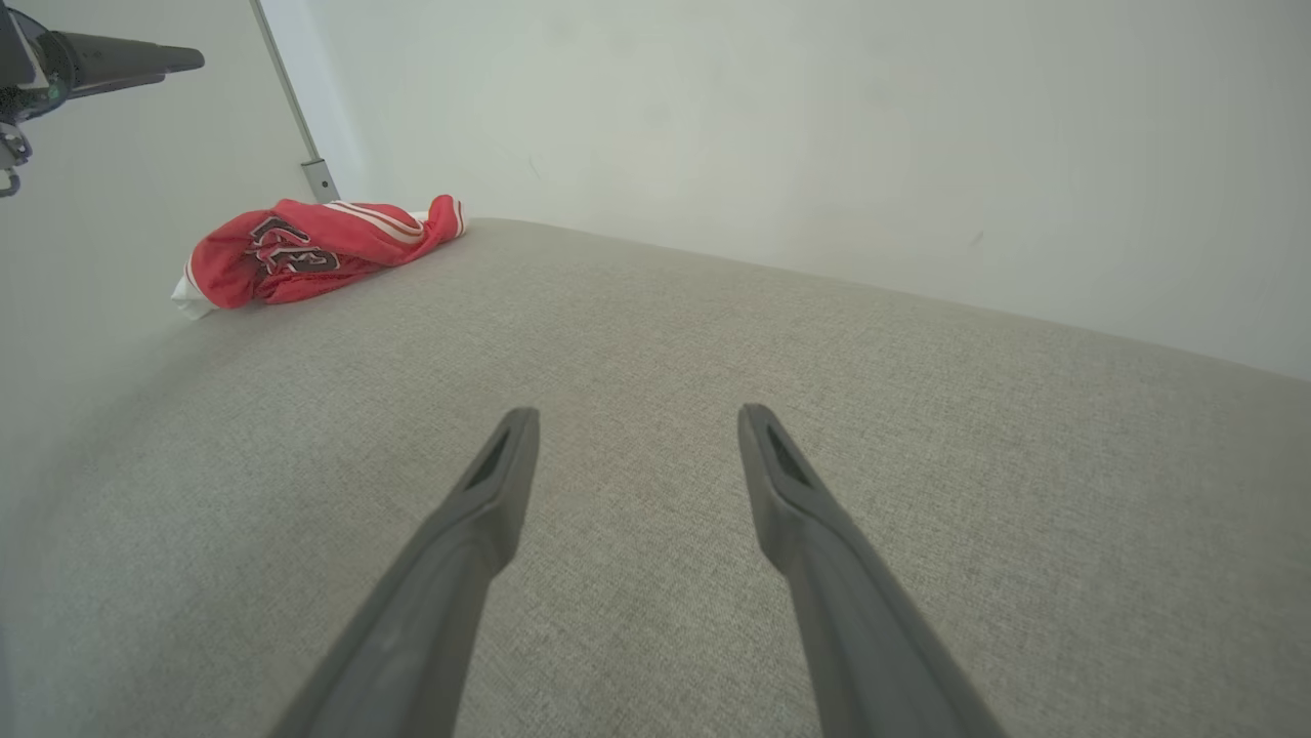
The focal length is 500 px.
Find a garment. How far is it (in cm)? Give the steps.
Position in the image: (289, 252)
Edges: (308, 204), (323, 292)
Apparent size = sqrt((323 - 308)^2 + (292 - 204)^2) = 89 px
Physical size ≈ 6.8 cm
Depth = focal length * physical size / apparent size = 500 * 6.8 / 89 = 38.2 cm
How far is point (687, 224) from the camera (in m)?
0.607
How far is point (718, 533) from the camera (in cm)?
17.6
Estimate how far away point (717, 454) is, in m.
0.208
